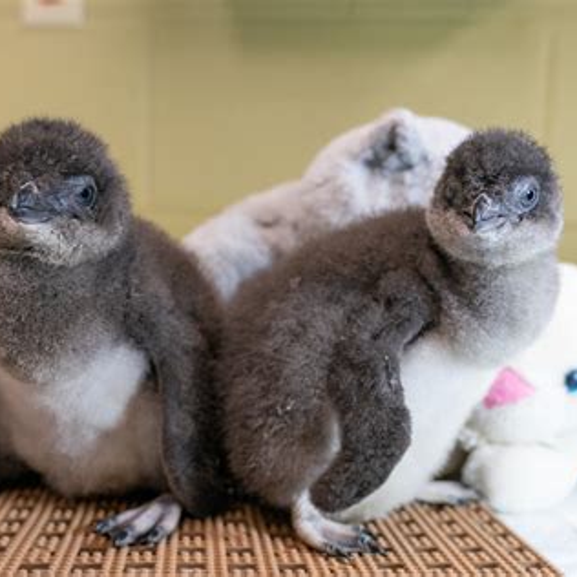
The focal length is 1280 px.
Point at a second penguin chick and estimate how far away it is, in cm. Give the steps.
Position in the image: (388, 342)
Opposite edges: (260, 495), (545, 152)
Size in pixels = sqrt((545 - 260)**2 + (495 - 152)**2) = 446 px
Real size ~ 23.3 cm
Distance = focal length * real size / size in pixels = 1280 * 23.3 / 446 = 66.9 cm
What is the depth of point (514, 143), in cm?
64.9
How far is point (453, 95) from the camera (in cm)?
96.3
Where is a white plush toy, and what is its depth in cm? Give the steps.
Position in the image: (327, 196)
Opposite edges: (203, 262), (462, 126)
Size in pixels = sqrt((462 - 203)**2 + (262 - 126)**2) = 293 px
Real size ~ 18.5 cm
Distance = focal length * real size / size in pixels = 1280 * 18.5 / 293 = 80.8 cm
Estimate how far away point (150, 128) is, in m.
1.000
